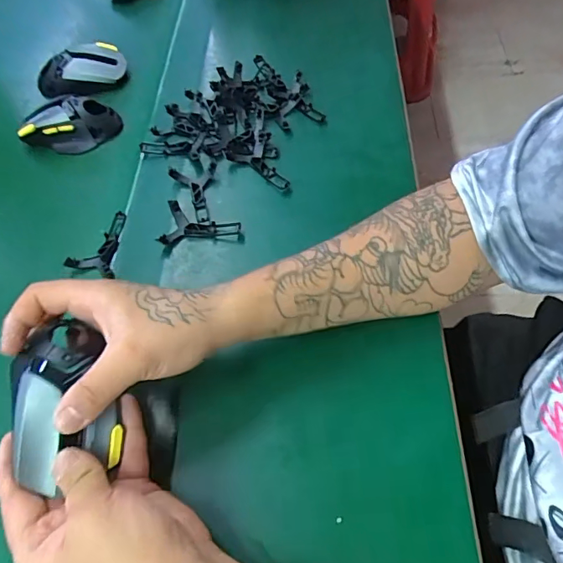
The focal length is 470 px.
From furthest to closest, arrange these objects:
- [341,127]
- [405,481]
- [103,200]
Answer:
[103,200], [341,127], [405,481]

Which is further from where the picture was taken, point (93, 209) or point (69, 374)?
point (93, 209)

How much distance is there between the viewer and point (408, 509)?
33.6cm

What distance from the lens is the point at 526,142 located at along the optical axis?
0.331 meters

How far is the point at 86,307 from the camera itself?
31.0 centimetres

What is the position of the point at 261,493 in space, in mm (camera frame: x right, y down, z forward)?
(-14, 150, 334)

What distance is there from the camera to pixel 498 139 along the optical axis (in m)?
1.555

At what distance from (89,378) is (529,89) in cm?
173.0

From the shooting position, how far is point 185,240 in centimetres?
45.7

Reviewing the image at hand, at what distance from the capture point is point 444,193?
0.376 m

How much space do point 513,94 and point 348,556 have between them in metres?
1.637

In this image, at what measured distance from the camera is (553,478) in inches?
12.71

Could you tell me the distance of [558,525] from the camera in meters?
0.306

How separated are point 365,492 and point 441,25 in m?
1.856

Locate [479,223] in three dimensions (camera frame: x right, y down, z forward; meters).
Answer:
(0.152, -0.045, 0.364)

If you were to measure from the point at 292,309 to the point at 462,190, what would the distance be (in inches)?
6.40

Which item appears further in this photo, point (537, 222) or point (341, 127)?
point (341, 127)

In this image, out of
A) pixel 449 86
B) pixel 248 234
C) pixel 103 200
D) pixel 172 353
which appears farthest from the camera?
pixel 449 86

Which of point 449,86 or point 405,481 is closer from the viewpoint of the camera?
point 405,481

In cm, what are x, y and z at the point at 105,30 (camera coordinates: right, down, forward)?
(-24.7, -35.4, 66.8)

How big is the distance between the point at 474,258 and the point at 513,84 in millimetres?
1496

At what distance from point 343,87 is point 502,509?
0.464m

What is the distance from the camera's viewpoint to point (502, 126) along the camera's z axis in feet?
5.067
